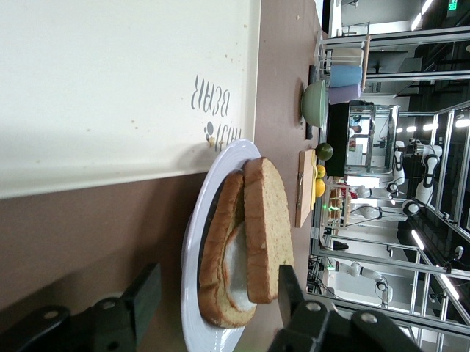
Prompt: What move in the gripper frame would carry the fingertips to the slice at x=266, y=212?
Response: right: 3.8 centimeters, then up: 2.2 centimeters, then forward: 10.6 centimeters

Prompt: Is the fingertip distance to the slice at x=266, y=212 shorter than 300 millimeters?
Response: yes

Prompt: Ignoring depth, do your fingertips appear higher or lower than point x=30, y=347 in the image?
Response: higher

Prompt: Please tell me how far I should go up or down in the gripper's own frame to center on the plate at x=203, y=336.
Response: down: 7.4 centimeters

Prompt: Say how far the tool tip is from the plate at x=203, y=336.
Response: about 9.8 centimeters

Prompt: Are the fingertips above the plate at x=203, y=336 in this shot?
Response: yes

